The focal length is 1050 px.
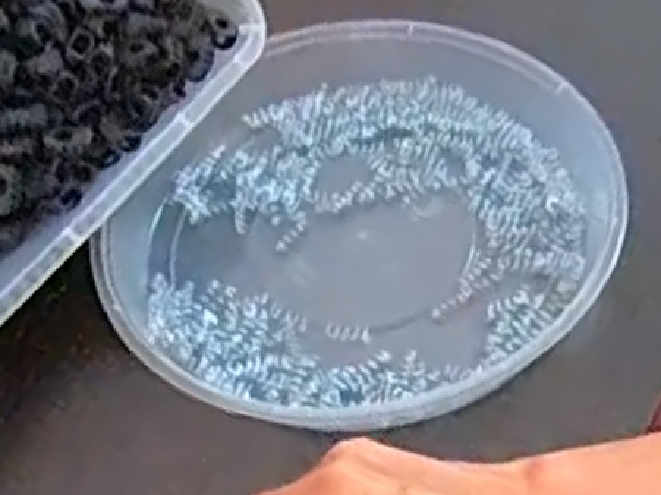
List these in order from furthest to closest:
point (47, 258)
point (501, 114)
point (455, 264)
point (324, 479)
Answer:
1. point (501, 114)
2. point (455, 264)
3. point (47, 258)
4. point (324, 479)

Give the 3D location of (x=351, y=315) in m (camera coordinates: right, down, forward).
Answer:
(0.009, 0.031, 0.470)

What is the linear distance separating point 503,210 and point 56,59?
21.6 cm

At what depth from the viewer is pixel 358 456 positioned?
0.33m

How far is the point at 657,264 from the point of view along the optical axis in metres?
0.67

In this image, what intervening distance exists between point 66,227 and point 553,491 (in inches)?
9.02

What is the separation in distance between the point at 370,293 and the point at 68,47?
174 millimetres

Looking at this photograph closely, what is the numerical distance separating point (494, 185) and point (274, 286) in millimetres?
118

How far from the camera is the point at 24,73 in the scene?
461mm

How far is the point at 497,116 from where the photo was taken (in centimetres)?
53.0

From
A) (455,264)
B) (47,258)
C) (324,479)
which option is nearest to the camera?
(324,479)

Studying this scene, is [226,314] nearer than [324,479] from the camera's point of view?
No

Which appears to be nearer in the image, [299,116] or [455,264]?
[455,264]

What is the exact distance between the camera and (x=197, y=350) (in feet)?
1.51

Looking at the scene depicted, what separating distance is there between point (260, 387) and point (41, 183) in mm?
129

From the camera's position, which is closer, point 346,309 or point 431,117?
point 346,309

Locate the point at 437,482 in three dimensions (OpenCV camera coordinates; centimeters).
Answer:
(3.4, 7.5, 33.5)

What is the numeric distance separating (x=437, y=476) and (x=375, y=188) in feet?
0.68

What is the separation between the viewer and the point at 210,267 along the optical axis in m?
0.49

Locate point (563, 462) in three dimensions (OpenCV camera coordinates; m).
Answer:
(0.078, 0.071, 0.347)

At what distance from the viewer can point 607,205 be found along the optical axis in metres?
0.45

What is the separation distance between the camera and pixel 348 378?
44.3cm

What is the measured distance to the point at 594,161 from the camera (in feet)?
1.56
